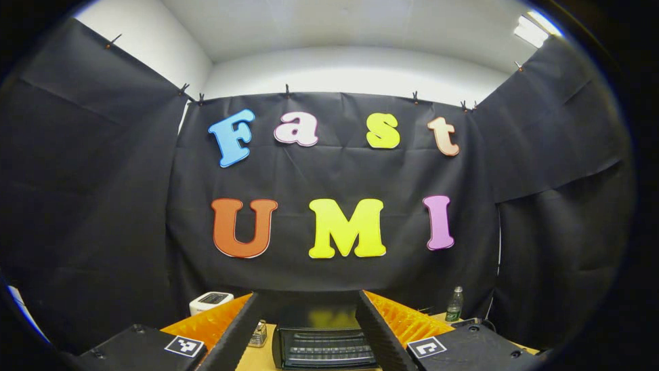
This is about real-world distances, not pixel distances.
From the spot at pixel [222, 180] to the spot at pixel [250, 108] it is 48 centimetres.
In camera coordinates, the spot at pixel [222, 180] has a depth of 91 centimetres.
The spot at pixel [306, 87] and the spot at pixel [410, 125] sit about 65 centimetres from each other.
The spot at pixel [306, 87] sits 118 centimetres from the camera.
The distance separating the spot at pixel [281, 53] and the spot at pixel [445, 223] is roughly 195 centimetres.
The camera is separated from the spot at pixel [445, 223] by 90 centimetres.
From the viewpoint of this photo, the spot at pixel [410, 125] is 110 centimetres away.
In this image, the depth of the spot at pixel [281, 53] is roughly 160 centimetres.
